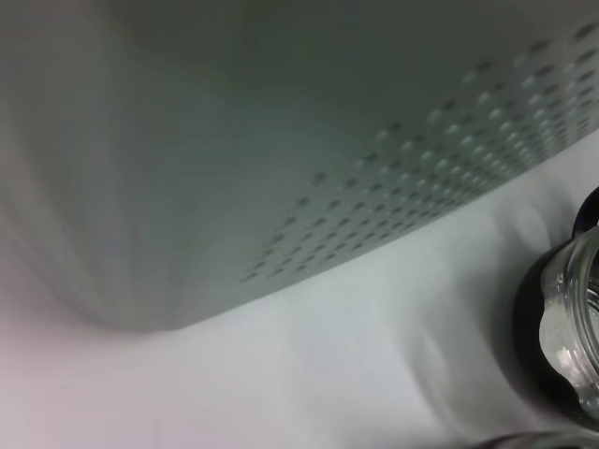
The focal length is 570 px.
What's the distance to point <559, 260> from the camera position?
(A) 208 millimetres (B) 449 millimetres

A

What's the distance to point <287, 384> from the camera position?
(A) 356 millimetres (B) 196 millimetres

B

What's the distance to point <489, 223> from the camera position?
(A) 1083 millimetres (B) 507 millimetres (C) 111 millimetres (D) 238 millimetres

D

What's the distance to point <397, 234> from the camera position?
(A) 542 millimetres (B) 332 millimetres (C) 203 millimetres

C

